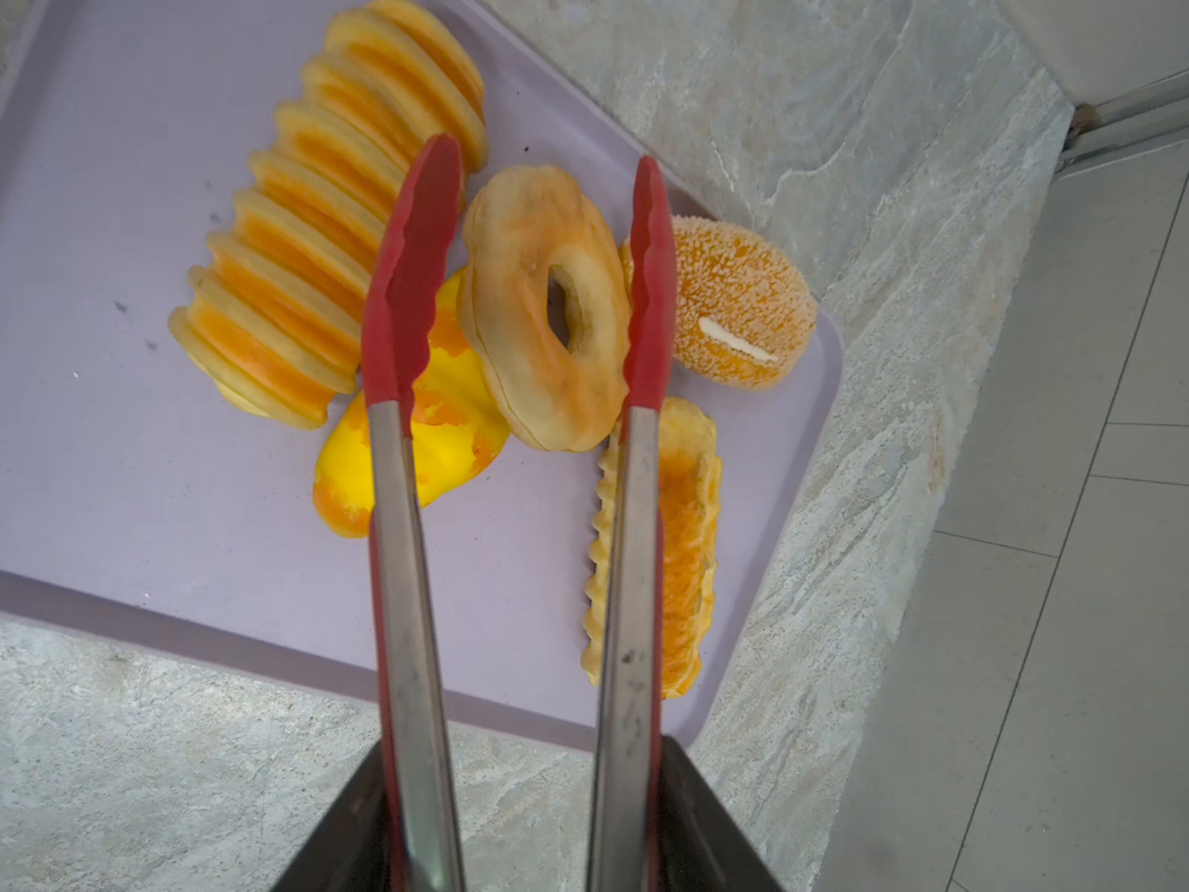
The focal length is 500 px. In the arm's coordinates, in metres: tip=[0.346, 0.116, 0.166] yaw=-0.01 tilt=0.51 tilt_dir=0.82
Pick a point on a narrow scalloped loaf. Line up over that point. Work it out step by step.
Narrow scalloped loaf: at (677, 541)
Spot straight below the gripper: (404, 566)
Error right in the picture ≈ 0.120 m
Error up in the picture ≈ 0.010 m
Picture right, in the arm's axes = (cos(yaw), sin(yaw)) = (cos(-0.01), sin(-0.01)) = (1.000, -0.010)
Picture up, in the arm's axes = (-sin(yaw), cos(yaw)) = (0.010, 1.000)
Move = error right × picture right + error up × picture up = 0.120 × (1.000, -0.010) + 0.010 × (0.010, 1.000) = (0.120, 0.009) m
Target = tip + move = (0.346, 0.116) + (0.120, 0.009) = (0.466, 0.125) m
Distance to move = √(0.120² + 0.009²) = 0.120 m
Lined up before the move (within 0.02 m)? 0.120 ≥ 0.02, so no
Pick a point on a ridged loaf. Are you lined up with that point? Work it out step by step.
Ridged loaf: at (313, 255)
Spot straight below the gripper: (404, 566)
Error right in the picture ≈ -0.033 m
Error up in the picture ≈ 0.115 m
Picture right, in the arm's axes = (cos(yaw), sin(yaw)) = (cos(-0.01), sin(-0.01)) = (1.000, -0.010)
Picture up, in the arm's axes = (-sin(yaw), cos(yaw)) = (0.010, 1.000)
Move = error right × picture right + error up × picture up = -0.033 × (1.000, -0.010) + 0.115 × (0.010, 1.000) = (-0.032, 0.115) m
Target = tip + move = (0.346, 0.116) + (-0.032, 0.115) = (0.314, 0.231) m
Distance to move = √((-0.032)² + 0.115²) = 0.119 m
Lined up (within 0.02 m)? 0.119 ≥ 0.02, so no
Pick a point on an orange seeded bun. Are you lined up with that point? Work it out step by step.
Orange seeded bun: at (724, 309)
Spot straight below the gripper: (404, 566)
Error right in the picture ≈ 0.135 m
Error up in the picture ≈ 0.108 m
Picture right, in the arm's axes = (cos(yaw), sin(yaw)) = (cos(-0.01), sin(-0.01)) = (1.000, -0.010)
Picture up, in the arm's axes = (-sin(yaw), cos(yaw)) = (0.010, 1.000)
Move = error right × picture right + error up × picture up = 0.135 × (1.000, -0.010) + 0.108 × (0.010, 1.000) = (0.136, 0.107) m
Target = tip + move = (0.346, 0.116) + (0.136, 0.107) = (0.482, 0.223) m
Distance to move = √(0.136² + 0.107²) = 0.173 m
Lined up (within 0.02 m)? 0.173 ≥ 0.02, so no
